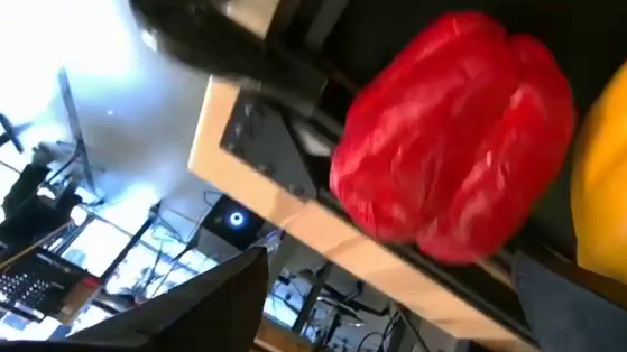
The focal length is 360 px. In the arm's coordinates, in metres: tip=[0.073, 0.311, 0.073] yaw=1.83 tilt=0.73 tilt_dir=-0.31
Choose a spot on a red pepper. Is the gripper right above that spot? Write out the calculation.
Red pepper: at (457, 137)
Where the gripper would land: (406, 233)
Offset right in the image ~ 0.005 m
Offset up in the image ~ 0.029 m
Image right, in the arm's axes = (cos(yaw), sin(yaw)) = (cos(1.83), sin(1.83)) = (-0.256, 0.967)
Image up, in the arm's axes = (-sin(yaw), cos(yaw)) = (-0.967, -0.256)
Move = offset right * image right + offset up * image up = 0.005 * (-0.256, 0.967) + 0.029 * (-0.967, -0.256) = (-0.029, -0.003) m
New position = tip + move = (0.073, 0.311) + (-0.029, -0.003) = (0.044, 0.308) m
Length of the move = sqrt((-0.029)**2 + (-0.003)**2) = 0.029 m
Lined up (within 0.02 m)? 0.029 >= 0.02, so no
